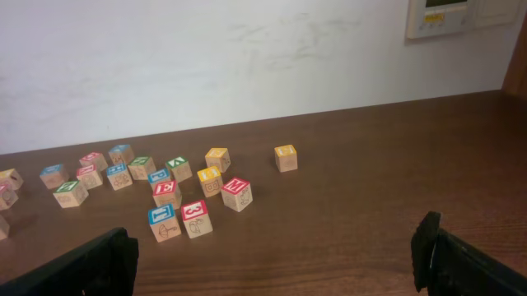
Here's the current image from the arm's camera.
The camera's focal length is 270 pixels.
Suppose the pale wooden cube at [70, 194] and the block at [163, 223] switched positions. On which side of the pale wooden cube at [70, 194] would the block at [163, 223] then be, right or left? Left
If x-coordinates increased from the right edge toward the left edge, would the yellow-faced wooden cube at [216, 157] have a lower x-coordinate than the pale wooden cube at [70, 194]? Yes
Hooking the block at [163, 223] and towing it leftward across the picture would take it which way, toward the centre or away from the centre? Away from the centre
